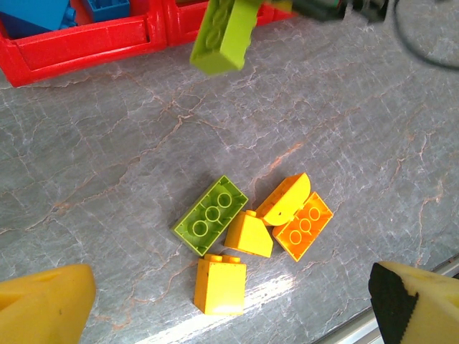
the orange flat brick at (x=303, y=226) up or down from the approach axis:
Down
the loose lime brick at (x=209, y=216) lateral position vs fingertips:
Left: 1.7 cm
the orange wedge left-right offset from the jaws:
Right: 1.6 cm
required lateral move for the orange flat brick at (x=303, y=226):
Right
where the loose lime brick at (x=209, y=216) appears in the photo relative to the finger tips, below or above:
Above
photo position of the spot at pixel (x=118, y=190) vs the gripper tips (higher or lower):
Higher
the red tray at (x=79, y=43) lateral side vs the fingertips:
Left
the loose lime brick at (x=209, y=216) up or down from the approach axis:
Down
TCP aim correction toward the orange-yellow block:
Left: 0.7 cm, then down: 10.1 cm
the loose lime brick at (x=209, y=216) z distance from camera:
24.5 cm
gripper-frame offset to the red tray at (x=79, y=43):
Left: 10.8 cm, then up: 6.8 cm, then forward: 15.0 cm
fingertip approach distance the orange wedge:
11.9 cm
